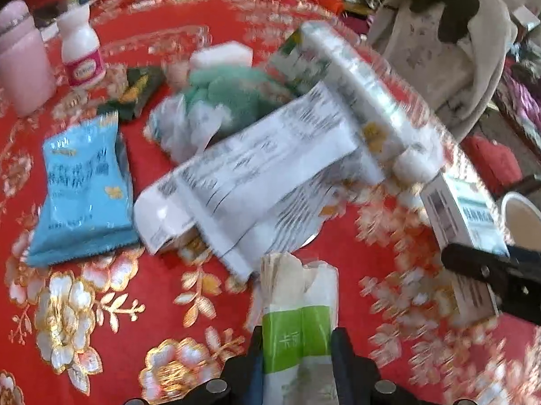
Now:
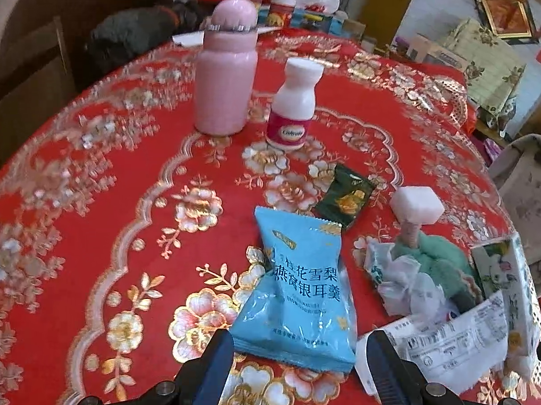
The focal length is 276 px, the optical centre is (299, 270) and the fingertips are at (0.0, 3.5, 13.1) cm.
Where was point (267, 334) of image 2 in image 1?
[45, 235]
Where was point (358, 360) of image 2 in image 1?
[136, 221]
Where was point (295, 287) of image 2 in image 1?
[67, 183]
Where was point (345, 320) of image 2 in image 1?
[119, 189]
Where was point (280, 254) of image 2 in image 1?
[54, 163]
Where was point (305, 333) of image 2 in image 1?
[71, 216]
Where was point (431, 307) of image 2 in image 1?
[209, 129]
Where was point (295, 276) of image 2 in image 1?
[68, 175]
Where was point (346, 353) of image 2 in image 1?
[118, 218]
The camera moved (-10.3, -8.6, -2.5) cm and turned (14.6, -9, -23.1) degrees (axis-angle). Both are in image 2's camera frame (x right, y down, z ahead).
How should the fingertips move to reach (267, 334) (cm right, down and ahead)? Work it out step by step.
Same point in image 1: (45, 235)
Lens distortion: too large to triangulate
Depth by eye ~ 17.0 cm
Right of the camera ~ -2.0 cm
Down from the camera ~ 4.1 cm
From the fingertips = (right, down, depth) - fingertips = (-2.0, 4.1, 17.0) - (0.0, 3.5, 13.1) = (-2.0, 0.6, 3.9) cm
Between the fingers? no
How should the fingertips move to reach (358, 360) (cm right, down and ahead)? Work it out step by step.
Same point in image 1: (136, 221)
Lens distortion: too large to triangulate
Depth by eye ~ 18.5 cm
Right of the camera ~ 4.2 cm
Down from the camera ~ 6.4 cm
From the fingertips = (right, down, depth) - fingertips = (4.2, 6.4, 18.5) - (0.0, 3.5, 13.1) = (4.2, 2.9, 5.4) cm
Between the fingers? no
